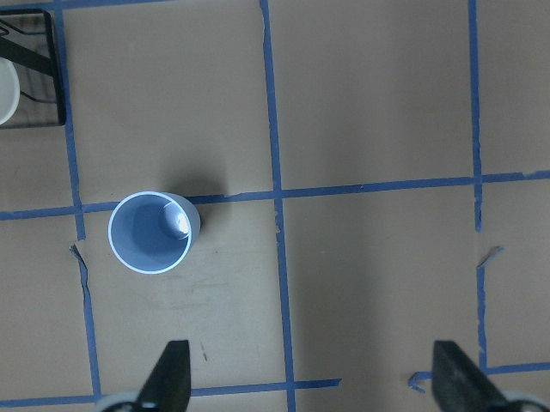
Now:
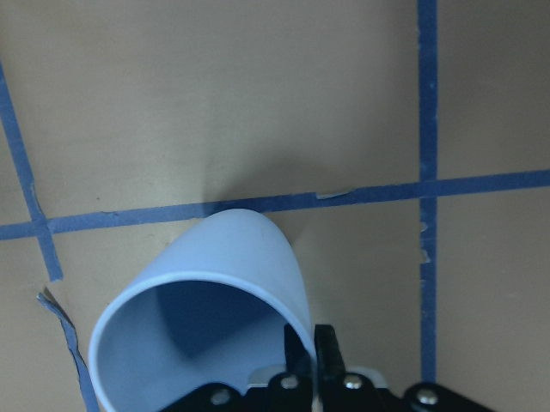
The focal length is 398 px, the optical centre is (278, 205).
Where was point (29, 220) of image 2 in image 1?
[72, 205]
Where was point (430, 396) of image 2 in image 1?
on the gripper
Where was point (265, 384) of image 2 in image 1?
on the gripper
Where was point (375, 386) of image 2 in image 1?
on the gripper
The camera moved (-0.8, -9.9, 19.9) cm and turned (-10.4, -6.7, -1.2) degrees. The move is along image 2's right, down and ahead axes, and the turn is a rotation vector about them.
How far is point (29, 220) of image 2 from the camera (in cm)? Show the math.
In image 1: (72, 205)
Lens distortion: small
Corrected for the turn = (72, 205) rotated by (10.4, 6.7, 1.2) degrees = (126, 130)
Parallax in x = 126 - 29 = 97 px
Pixels from centre = 126 - 278 = -152 px
Depth = (focal length * move right - pixels from centre * move ahead) / parallax = (398 * (-0.8) - (-152) * 19.9) / 97 = (-318.4 - (-3024.8)) / 97 = 2706.4 / 97 = 27.9 cm
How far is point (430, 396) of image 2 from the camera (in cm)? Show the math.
In image 1: it moves with the camera, so can't triangulate
Estimated depth: about 10.8 cm
